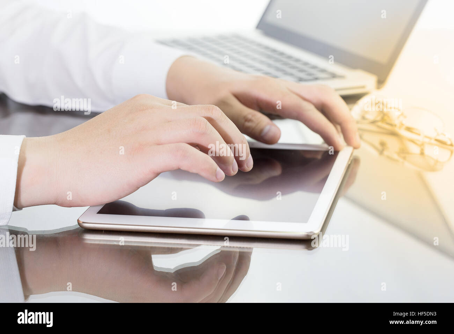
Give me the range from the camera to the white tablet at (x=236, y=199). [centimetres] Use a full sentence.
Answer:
The white tablet at (x=236, y=199) has a depth from the camera of 46.0 cm.
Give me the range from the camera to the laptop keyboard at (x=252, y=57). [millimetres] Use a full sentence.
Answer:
Measured from the camera, the laptop keyboard at (x=252, y=57) is 775 mm away.
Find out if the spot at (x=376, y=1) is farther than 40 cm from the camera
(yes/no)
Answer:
Yes.
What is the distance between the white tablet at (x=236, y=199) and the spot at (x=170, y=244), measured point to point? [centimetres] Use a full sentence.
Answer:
The distance of the white tablet at (x=236, y=199) from the spot at (x=170, y=244) is about 6.8 cm.
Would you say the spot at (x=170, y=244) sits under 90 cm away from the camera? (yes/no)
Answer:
Yes.
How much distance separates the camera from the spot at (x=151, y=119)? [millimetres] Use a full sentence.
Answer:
The spot at (x=151, y=119) appears at a camera distance of 463 mm.
